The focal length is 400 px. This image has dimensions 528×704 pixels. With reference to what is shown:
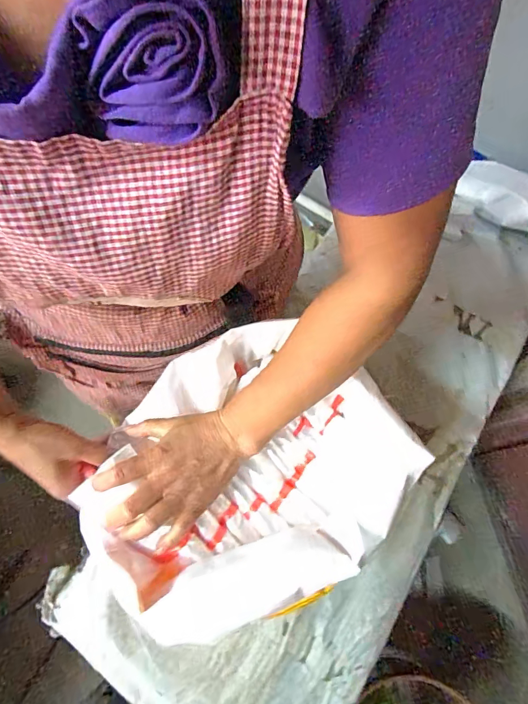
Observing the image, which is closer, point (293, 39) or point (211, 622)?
point (293, 39)

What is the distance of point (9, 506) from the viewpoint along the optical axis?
1.057 metres

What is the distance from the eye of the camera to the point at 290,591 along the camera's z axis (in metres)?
0.327

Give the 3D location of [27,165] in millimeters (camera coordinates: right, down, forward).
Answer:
(-108, -85, 184)

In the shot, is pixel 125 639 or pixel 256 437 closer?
pixel 256 437

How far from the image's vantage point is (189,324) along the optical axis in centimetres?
38.3

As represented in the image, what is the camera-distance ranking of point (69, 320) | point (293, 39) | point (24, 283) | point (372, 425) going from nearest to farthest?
point (293, 39) → point (24, 283) → point (69, 320) → point (372, 425)

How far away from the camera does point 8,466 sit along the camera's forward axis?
1.083 metres

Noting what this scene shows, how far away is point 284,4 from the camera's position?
0.155 metres

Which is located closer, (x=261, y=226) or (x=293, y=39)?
(x=293, y=39)

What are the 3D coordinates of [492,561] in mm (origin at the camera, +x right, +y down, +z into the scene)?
(597, 546, 1050)

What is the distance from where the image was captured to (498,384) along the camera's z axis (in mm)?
645

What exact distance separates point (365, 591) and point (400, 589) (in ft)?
0.149

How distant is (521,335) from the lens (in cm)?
67.3

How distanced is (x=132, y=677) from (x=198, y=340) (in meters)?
0.440

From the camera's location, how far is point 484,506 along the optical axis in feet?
3.538

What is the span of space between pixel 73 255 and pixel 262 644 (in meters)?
0.537

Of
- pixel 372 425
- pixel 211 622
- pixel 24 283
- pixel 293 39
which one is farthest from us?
pixel 372 425

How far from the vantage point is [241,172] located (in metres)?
0.209

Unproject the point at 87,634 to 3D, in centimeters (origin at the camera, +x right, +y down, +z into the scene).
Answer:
(-23.0, 36.8, 52.4)

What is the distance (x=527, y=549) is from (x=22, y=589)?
121.5 cm

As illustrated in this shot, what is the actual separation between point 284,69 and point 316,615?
59.6cm

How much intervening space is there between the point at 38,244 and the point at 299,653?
0.564 metres
